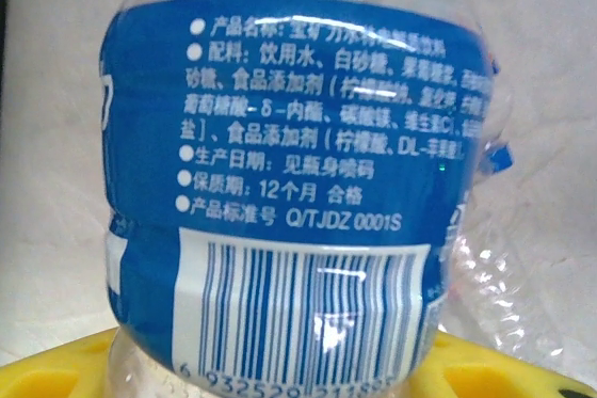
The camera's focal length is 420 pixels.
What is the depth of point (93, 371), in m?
0.070
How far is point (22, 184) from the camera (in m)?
0.295
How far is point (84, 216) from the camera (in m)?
0.298
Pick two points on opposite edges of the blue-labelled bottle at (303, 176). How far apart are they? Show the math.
Physical span ≈ 6.1 cm
Edges: (106, 176), (471, 176)
Span in pixels = 471 - 106 = 365 px
